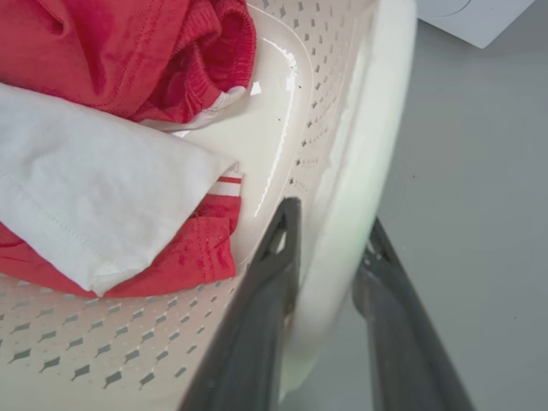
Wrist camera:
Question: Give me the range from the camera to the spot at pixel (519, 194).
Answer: about 417 mm

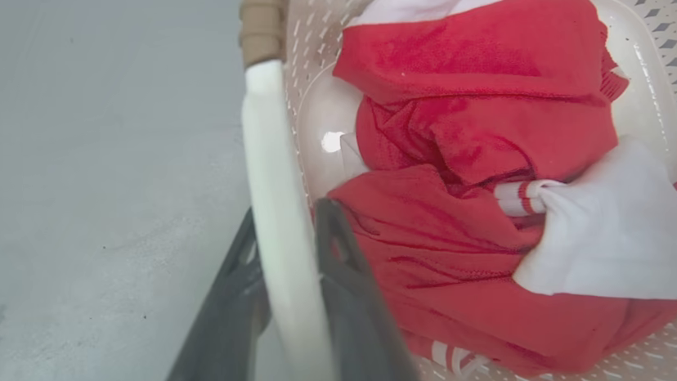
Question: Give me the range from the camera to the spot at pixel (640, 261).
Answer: about 206 mm

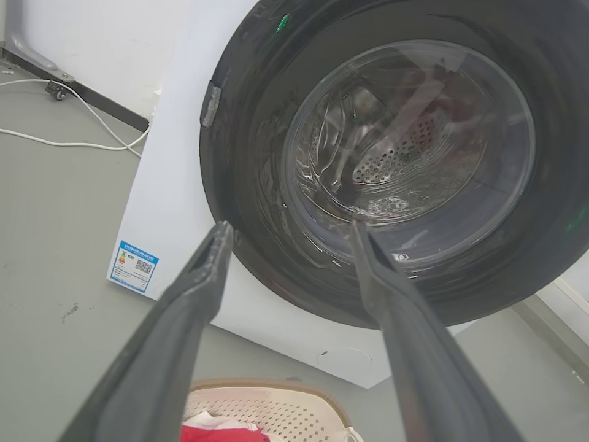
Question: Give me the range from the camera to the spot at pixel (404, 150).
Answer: about 430 mm

